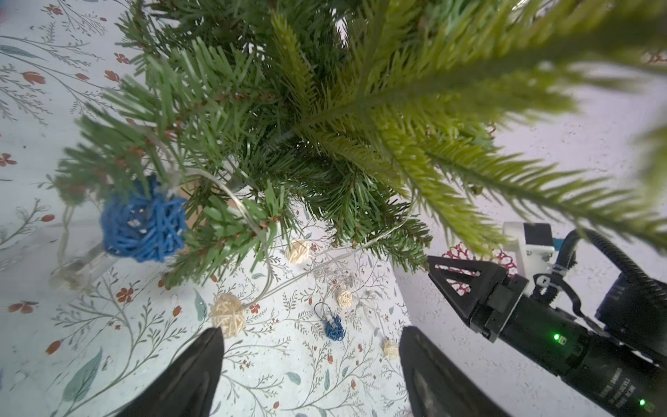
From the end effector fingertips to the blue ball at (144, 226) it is 7.7 centimetres.
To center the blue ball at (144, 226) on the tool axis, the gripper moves 6.2 centimetres to the left and 4.4 centimetres up.
